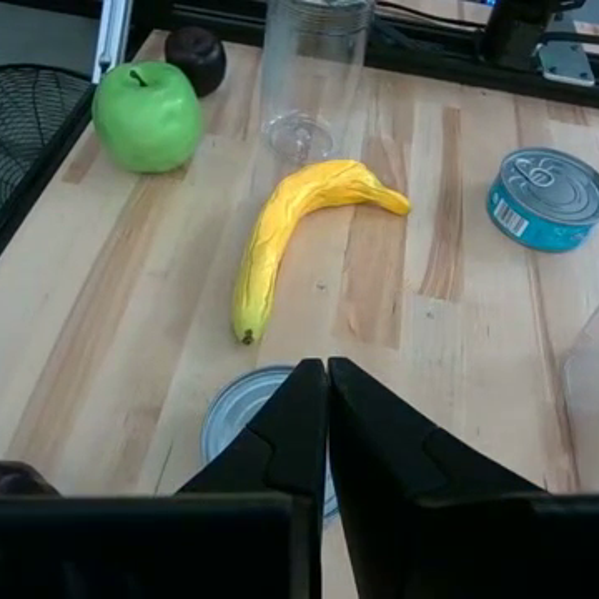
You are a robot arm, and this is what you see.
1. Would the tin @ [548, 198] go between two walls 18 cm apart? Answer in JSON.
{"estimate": true}
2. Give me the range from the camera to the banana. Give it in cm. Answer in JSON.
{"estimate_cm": 39.5}
